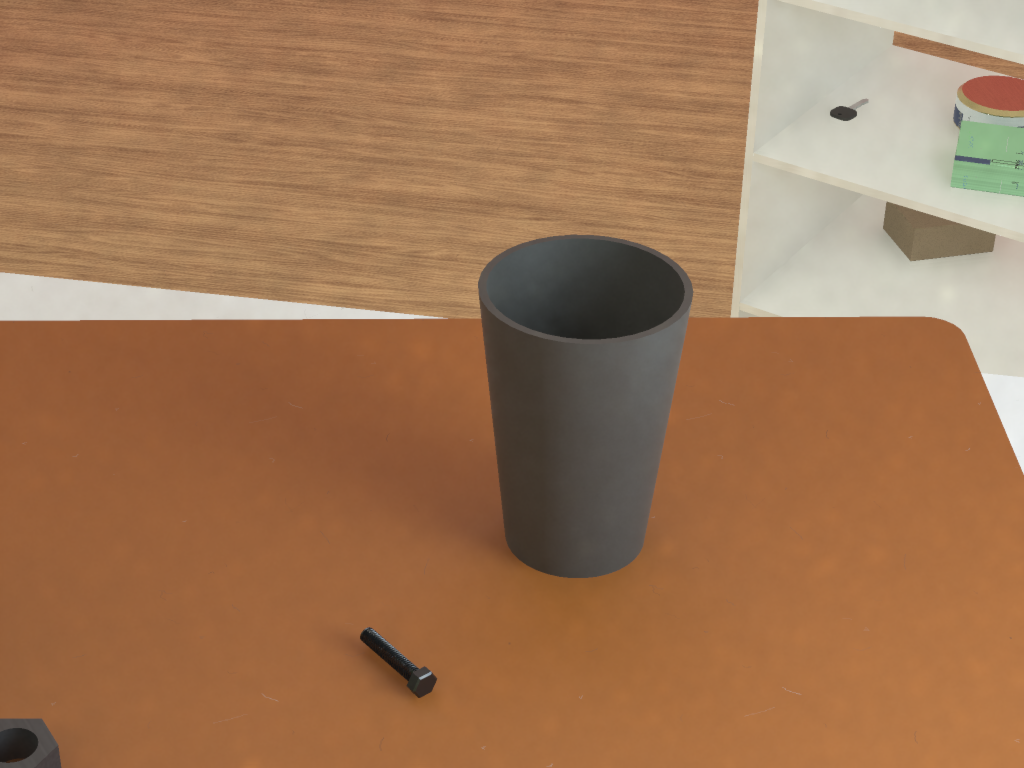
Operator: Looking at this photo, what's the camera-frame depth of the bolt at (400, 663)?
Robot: Looks like 0.72 m.
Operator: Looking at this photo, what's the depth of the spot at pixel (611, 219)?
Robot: Looks like 2.47 m.
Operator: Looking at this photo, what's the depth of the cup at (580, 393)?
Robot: Looks like 0.72 m.
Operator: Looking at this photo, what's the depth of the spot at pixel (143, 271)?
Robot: Looks like 2.34 m.
